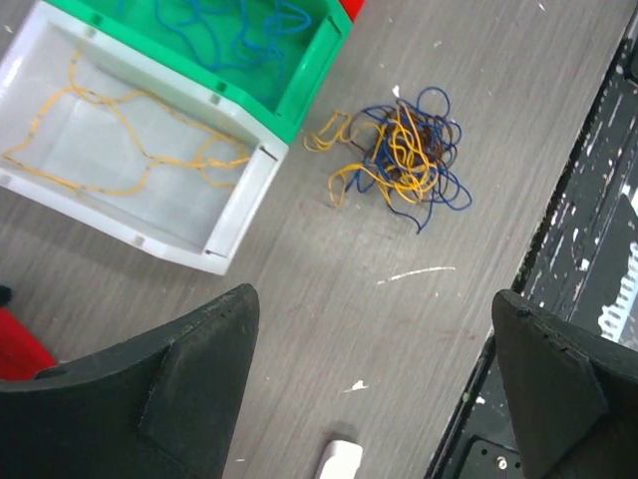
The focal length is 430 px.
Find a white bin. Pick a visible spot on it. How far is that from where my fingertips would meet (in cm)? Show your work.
Where the fingertips would meet: pixel (373, 294), depth ~ 14.9 cm
White bin: pixel (185, 219), depth ~ 36.9 cm
Ahead = object depth - fingertip depth = 36.9 - 14.9 = 22.0 cm
Right of the fingertips ~ -16.5 cm
Down from the fingertips ~ -3.8 cm
Distance = sqrt(ahead**2 + right**2 + down**2) = sqrt(22.0**2 + (-16.5)**2 + (-3.8)**2) = 27.8 cm
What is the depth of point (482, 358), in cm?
43.3
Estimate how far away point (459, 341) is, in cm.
42.5
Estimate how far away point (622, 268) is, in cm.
46.1
